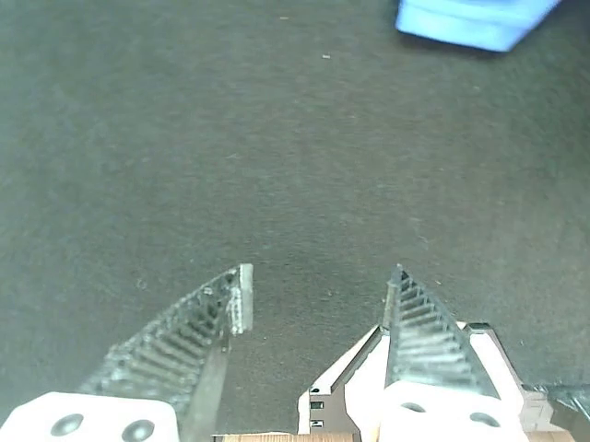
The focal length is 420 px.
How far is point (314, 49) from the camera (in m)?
0.206
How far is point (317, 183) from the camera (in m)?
0.231
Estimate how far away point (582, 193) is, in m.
0.232
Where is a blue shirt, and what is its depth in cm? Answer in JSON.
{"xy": [470, 19], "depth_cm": 19.3}
